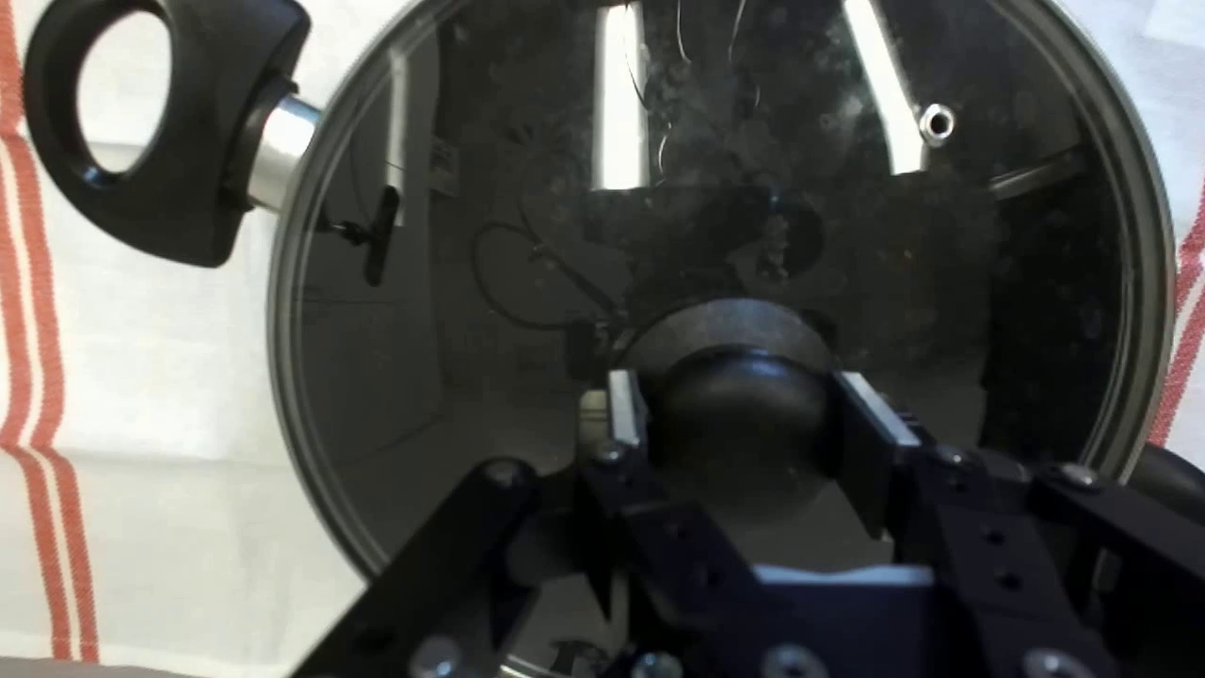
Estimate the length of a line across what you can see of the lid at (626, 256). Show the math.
True span ≈ 25.8 cm
Endpoints: (273, 302), (1160, 187)
Apparent span = √((1160 - 273)² + (302 - 187)²) = 894 px
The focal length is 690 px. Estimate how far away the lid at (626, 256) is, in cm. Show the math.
Depth = focal length × true span / apparent span = 690 × 25.8 / 894 = 19.9 cm
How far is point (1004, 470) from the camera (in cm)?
12.8
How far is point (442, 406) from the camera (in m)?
0.22
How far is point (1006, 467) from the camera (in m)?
0.13
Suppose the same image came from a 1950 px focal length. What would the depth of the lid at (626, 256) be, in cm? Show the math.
Depth = focal length × true span / apparent span = 1950 × 25.8 / 894 = 56.3 cm
